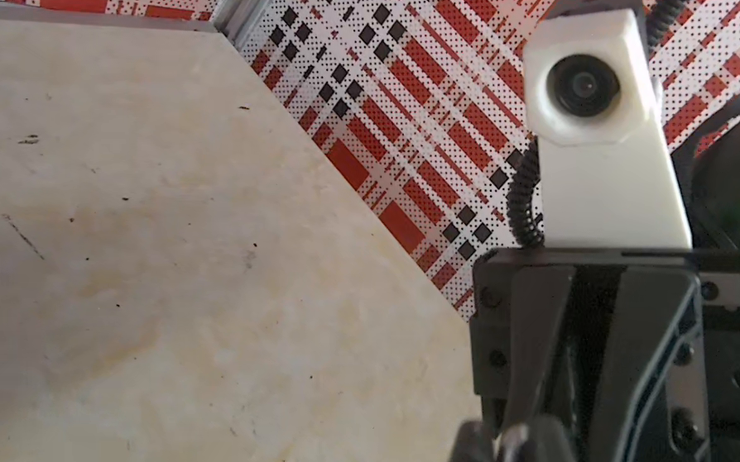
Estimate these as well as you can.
1. Does the point at (500, 119) or the point at (396, 459) sit farther from the camera?
point at (500, 119)
2. The point at (446, 183) is how far from the camera, in centimeters? Round it. Leave out the unit.
74
3. Give the depth of the point at (347, 349) relative to the camera. Measure in centimeters. Round it. Leave out the unit.
57
4. For this photo, is the point at (44, 457) or the point at (385, 283) closer to the camera?
point at (44, 457)
5. Can you tell how far the point at (483, 16) is from the camera, in centimeters? Round it. Leave out the unit.
66
